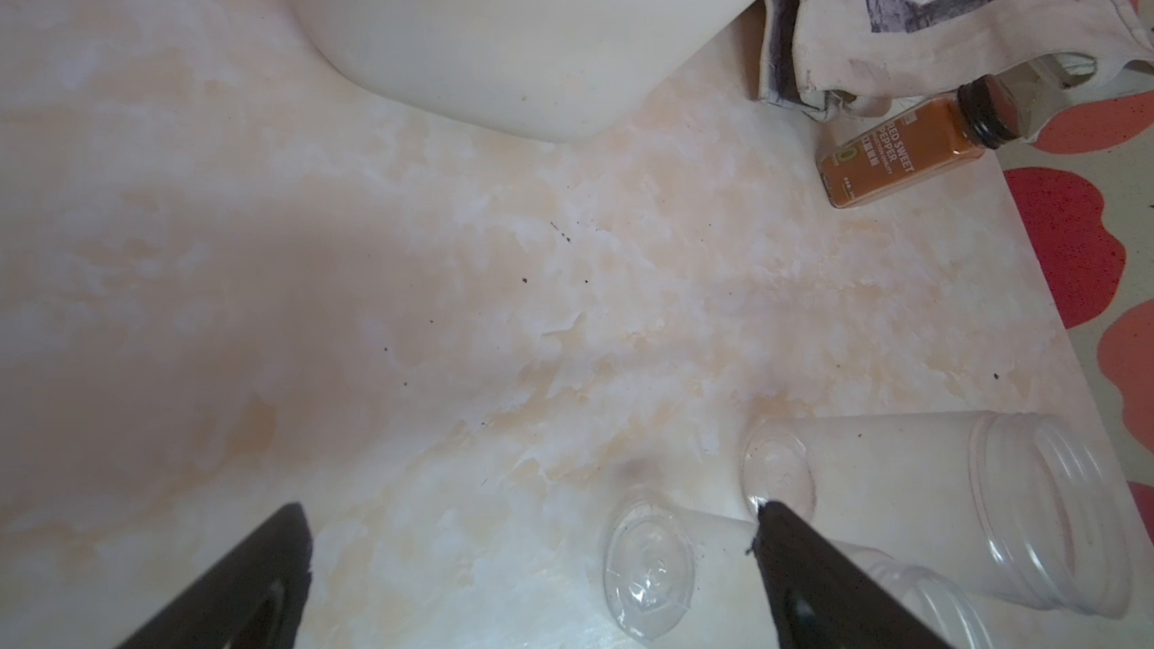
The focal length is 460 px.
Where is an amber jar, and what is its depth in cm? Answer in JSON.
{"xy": [958, 125], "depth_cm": 28.6}
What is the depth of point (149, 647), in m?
0.06
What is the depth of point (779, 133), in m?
0.36
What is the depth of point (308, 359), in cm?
18.0
